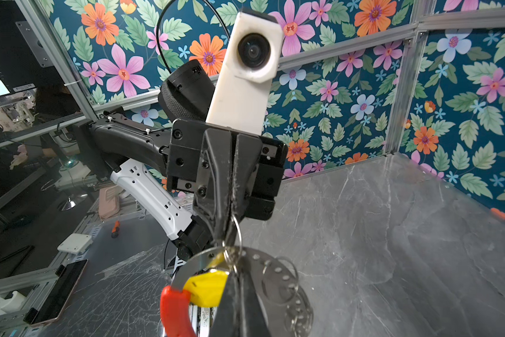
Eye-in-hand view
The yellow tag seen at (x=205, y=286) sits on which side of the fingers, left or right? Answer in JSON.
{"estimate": "left"}
